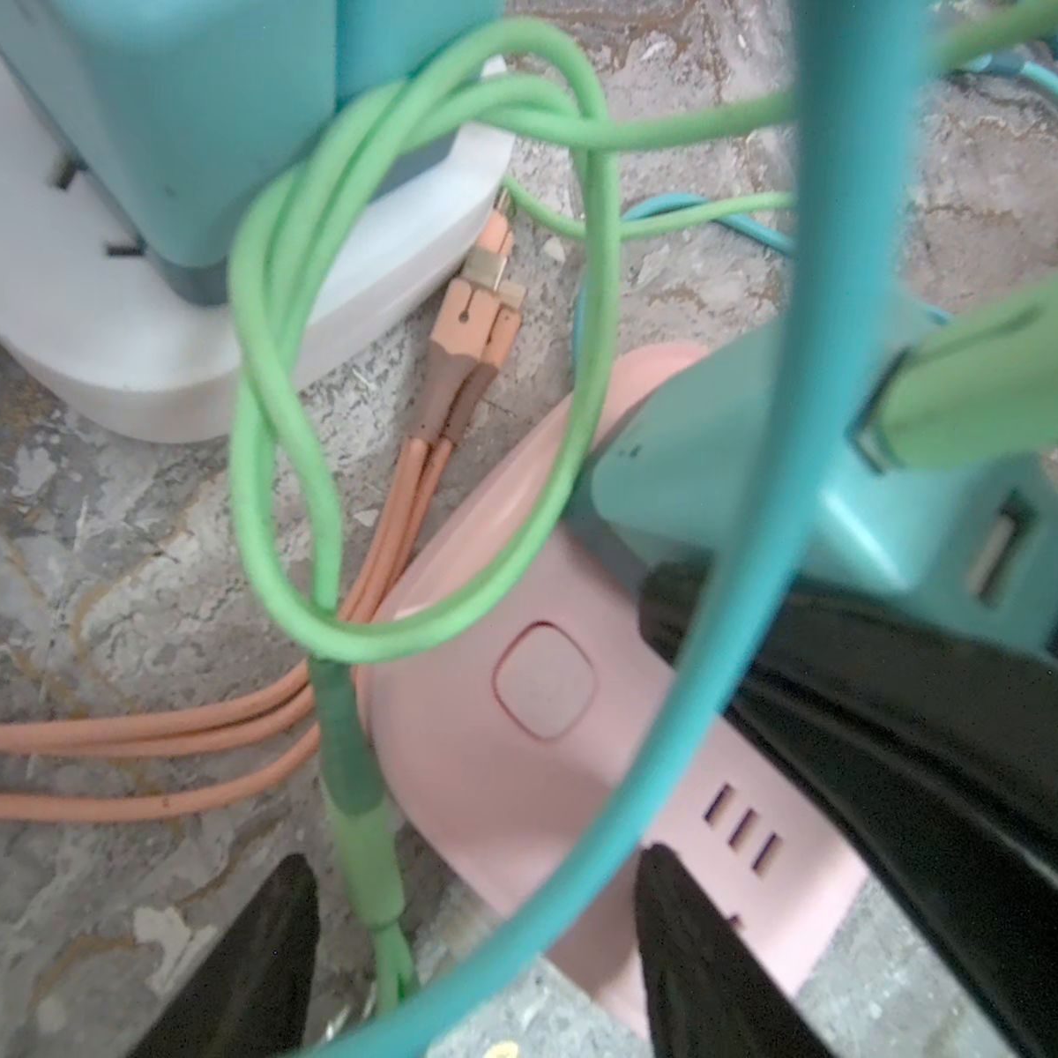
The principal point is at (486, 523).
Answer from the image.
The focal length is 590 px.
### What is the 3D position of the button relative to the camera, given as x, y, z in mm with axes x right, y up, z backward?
[11, -20, -96]

